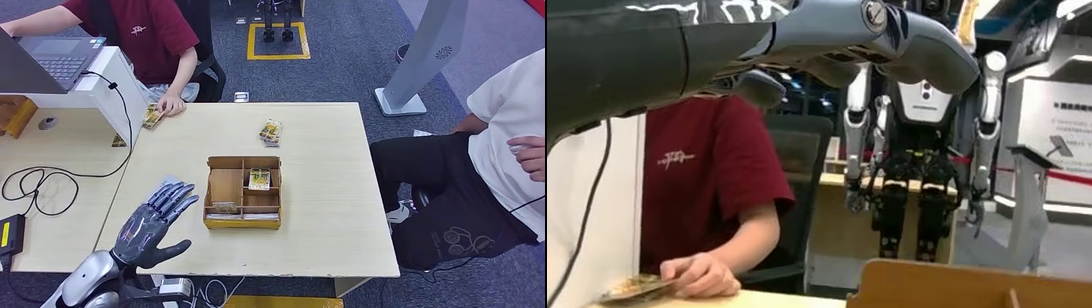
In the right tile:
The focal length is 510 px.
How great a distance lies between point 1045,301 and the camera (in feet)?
1.003

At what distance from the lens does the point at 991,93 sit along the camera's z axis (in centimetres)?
211.4

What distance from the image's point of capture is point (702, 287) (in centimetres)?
60.5

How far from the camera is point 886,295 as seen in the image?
31.5cm

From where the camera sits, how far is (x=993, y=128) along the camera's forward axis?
82.53 inches

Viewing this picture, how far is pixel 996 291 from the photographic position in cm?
30.9
